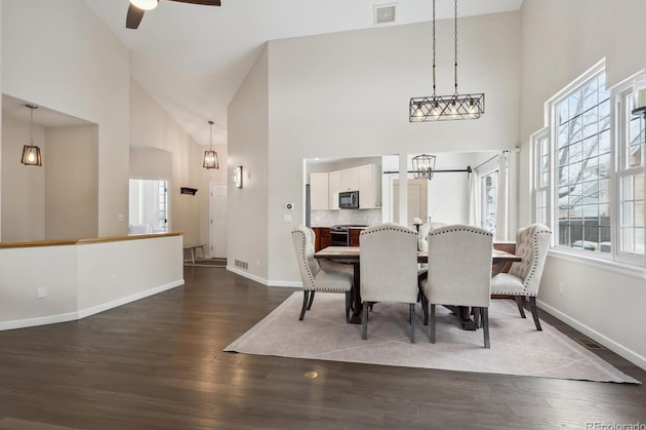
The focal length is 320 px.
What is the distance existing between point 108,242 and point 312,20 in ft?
14.0

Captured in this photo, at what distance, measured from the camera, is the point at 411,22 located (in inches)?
189

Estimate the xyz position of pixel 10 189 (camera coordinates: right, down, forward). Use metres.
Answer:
(-4.89, -0.40, 4.94)

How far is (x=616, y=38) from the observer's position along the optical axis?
2.61 m

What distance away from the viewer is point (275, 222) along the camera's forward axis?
522cm

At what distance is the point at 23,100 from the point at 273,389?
4658 millimetres

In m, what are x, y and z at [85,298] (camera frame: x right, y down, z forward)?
(-2.74, 0.96, 3.63)

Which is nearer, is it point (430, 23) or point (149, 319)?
point (149, 319)

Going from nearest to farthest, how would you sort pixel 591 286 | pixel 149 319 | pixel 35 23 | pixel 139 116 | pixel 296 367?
pixel 296 367, pixel 591 286, pixel 149 319, pixel 35 23, pixel 139 116

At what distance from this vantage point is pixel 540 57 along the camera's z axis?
13.0ft

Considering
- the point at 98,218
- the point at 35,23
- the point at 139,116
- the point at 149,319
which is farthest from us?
the point at 139,116

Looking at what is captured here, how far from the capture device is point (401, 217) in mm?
4824

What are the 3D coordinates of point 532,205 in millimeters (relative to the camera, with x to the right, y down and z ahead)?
(2810, -123, 4227)

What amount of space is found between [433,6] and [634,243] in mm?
3820

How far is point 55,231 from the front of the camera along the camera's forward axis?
5237 mm

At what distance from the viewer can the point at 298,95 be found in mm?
5178

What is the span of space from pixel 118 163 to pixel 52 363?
12.5 feet

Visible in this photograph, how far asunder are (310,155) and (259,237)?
1.68 metres

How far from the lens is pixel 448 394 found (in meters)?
2.00

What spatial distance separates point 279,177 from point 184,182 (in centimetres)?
402

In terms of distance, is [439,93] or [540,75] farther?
[439,93]

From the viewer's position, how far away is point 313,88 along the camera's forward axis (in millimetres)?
5135

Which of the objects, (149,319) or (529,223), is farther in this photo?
(529,223)
